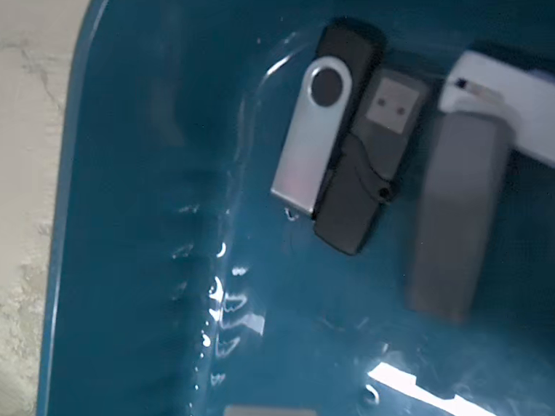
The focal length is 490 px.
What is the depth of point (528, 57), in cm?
12.8
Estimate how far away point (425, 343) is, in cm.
15.2
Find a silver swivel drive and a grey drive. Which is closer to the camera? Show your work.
Silver swivel drive: at (310, 136), depth ≈ 15.5 cm
Grey drive: at (454, 220), depth ≈ 13.4 cm
Compare the depths: 13.4 < 15.5
Answer: grey drive
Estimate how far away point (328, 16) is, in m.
0.155
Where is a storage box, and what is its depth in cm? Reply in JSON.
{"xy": [107, 220], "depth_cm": 15.2}
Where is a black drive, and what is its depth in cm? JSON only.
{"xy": [365, 174], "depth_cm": 14.9}
